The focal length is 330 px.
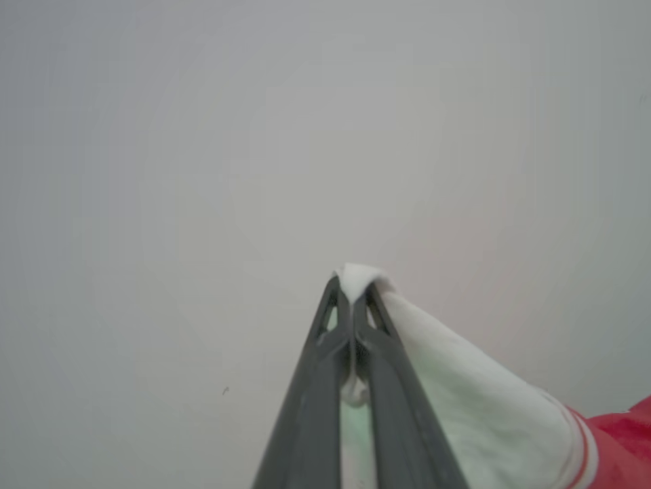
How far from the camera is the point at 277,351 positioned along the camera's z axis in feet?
1.21

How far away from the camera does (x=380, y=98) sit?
1.259 ft

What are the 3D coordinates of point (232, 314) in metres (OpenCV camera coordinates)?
(-0.097, 0.073, 0.359)

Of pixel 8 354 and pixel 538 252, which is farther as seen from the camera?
pixel 538 252

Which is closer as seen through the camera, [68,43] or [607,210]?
[68,43]

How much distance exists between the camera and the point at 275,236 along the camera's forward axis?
37.4cm

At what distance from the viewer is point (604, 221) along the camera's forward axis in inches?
16.54

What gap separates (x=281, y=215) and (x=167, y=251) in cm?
12.1

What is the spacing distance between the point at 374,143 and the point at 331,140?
0.05 meters

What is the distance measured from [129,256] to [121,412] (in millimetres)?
158

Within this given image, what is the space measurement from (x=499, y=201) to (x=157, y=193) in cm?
40.5

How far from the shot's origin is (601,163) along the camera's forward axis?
0.41m

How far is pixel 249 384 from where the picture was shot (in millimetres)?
368

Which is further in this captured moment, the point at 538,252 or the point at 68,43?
the point at 538,252

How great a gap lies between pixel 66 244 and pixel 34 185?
69mm

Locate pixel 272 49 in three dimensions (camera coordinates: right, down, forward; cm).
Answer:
(-5.9, -21.7, 36.8)

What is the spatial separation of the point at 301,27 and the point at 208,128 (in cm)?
15.4

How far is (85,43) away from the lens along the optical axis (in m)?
0.35

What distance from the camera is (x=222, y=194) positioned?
0.37 m

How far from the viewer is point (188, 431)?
0.37 m

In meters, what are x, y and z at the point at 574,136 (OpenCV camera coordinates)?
(0.324, -0.140, 0.403)
